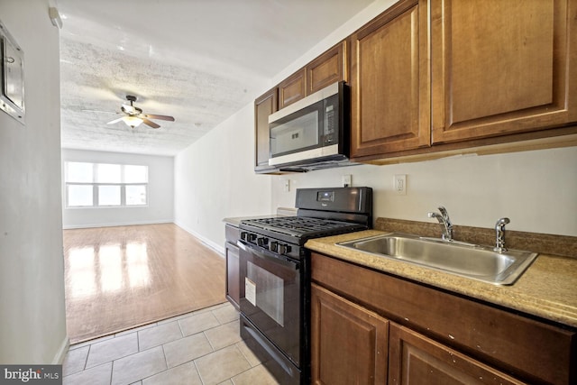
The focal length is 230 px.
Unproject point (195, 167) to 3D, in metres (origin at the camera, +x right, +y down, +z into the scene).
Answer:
(-2.40, -0.65, 6.05)

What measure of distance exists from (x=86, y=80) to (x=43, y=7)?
1554 millimetres

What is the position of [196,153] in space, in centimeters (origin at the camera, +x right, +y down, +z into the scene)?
(-231, -98, 593)

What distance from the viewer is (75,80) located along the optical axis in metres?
2.73

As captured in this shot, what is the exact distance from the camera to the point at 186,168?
6871 mm

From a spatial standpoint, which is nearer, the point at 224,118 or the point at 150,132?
the point at 224,118

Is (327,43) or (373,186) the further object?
(327,43)

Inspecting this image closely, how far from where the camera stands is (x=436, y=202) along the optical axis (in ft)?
4.42

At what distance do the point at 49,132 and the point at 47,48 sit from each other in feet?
1.72

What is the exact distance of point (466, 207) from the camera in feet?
4.06

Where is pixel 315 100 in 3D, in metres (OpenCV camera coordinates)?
(0.18, -0.62, 1.58)

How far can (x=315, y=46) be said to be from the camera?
212 centimetres

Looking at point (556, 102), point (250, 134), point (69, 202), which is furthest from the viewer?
point (69, 202)

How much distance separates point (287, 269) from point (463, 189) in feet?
3.45

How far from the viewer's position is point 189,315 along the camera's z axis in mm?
2277

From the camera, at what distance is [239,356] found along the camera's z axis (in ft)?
5.65

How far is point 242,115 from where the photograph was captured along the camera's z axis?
3695 millimetres

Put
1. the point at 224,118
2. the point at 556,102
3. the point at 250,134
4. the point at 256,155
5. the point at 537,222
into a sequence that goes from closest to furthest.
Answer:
the point at 556,102, the point at 537,222, the point at 256,155, the point at 250,134, the point at 224,118

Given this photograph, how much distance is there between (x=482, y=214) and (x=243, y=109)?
3276 millimetres

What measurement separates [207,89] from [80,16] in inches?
53.8

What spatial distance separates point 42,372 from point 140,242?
4512mm

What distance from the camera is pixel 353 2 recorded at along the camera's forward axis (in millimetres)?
1646

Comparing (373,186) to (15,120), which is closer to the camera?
(15,120)
